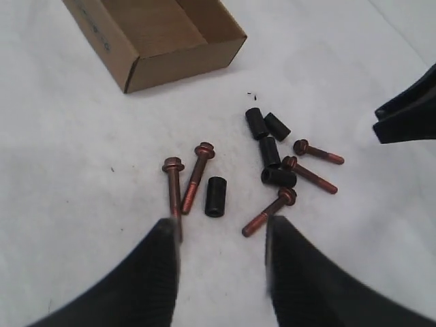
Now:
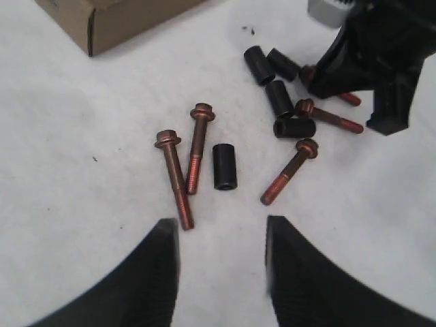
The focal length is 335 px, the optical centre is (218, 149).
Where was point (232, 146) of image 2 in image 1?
[225, 181]
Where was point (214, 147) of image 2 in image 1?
[209, 179]
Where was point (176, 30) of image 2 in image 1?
[194, 85]
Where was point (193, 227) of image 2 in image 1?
[181, 242]
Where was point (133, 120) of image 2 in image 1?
[148, 147]
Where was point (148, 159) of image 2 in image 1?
[154, 179]
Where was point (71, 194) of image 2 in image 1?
[88, 194]
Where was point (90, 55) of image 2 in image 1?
[124, 92]
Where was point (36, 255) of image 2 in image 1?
[51, 236]
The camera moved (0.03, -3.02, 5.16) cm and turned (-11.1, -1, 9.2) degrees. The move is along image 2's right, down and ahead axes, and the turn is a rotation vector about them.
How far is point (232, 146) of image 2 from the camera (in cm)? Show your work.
In image 1: (225, 181)
Lens distortion: small
Corrected for the turn = (225, 181) rotated by (11.1, 1, -9.2) degrees = (231, 114)
Disparity in y = 114 − 146 = -32 px
Pixels from centre = 114 − 149 = -35 px
Depth = (focal length × move down − pixels from centre × move ahead) ÷ disparity = (335 × (-3.02) − (-35) × 5.16) ÷ (-32) = (-1011.7 − (-180.6)) ÷ (-32) = -831.1 ÷ (-32) = 26.0 cm
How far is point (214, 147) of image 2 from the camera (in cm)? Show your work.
In image 1: (209, 179)
Lens distortion: small
Corrected for the turn = (209, 179) rotated by (11.1, 1, -9.2) degrees = (215, 115)
Disparity in y = 115 − 147 = -32 px
Pixels from centre = 115 − 149 = -34 px
Depth = (focal length × move down − pixels from centre × move ahead) ÷ disparity = (335 × (-3.02) − (-34) × 5.16) ÷ (-32) = (-1011.7 − (-175.44)) ÷ (-32) = -836.26 ÷ (-32) = 26.1 cm
